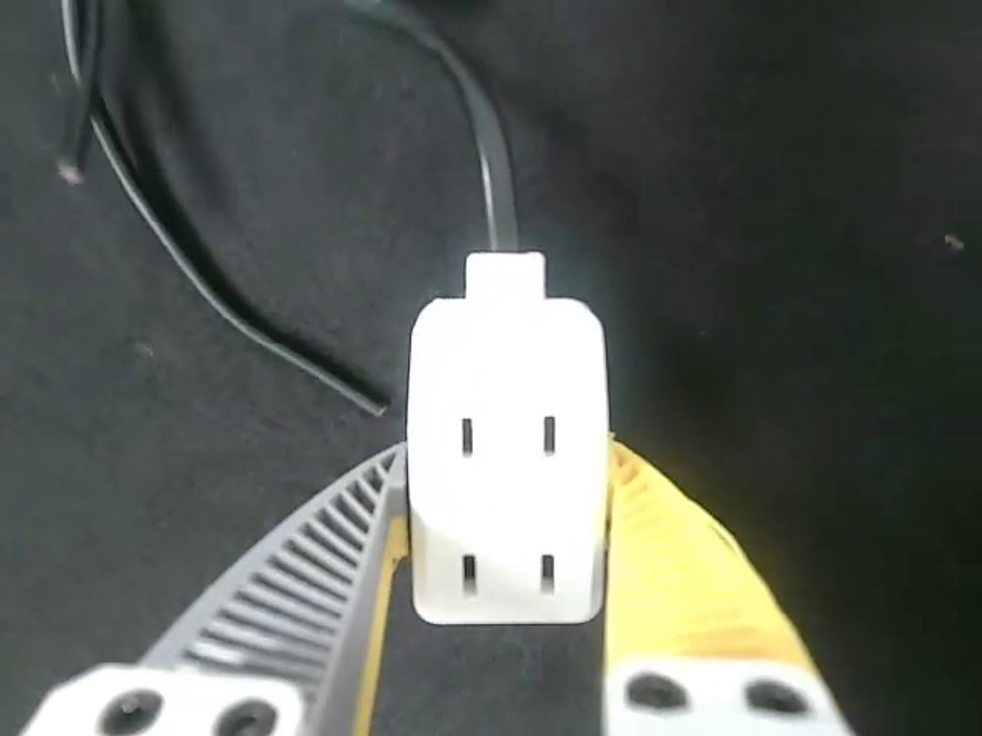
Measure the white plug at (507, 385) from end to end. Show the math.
True size: about 6.0 cm
Edges: (507, 253), (507, 621)
Size in pixels = 621 - 253 = 368 px
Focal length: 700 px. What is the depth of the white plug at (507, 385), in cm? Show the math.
Depth = focal length * true size / size in pixels = 700 * 6.0 / 368 = 11.4 cm
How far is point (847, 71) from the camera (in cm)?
13.2
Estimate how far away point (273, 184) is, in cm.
14.7
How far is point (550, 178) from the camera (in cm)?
14.0
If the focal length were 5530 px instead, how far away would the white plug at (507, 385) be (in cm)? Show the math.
Depth = focal length * true size / size in pixels = 5530 * 6.0 / 368 = 90.2 cm
